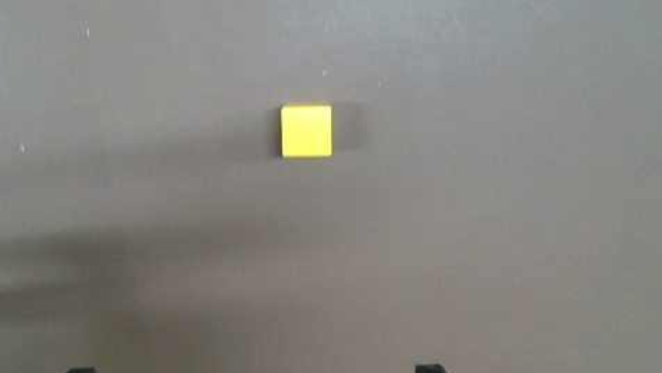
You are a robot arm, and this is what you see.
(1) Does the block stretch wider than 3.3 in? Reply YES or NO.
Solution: NO
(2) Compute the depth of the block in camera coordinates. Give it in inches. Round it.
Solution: 21
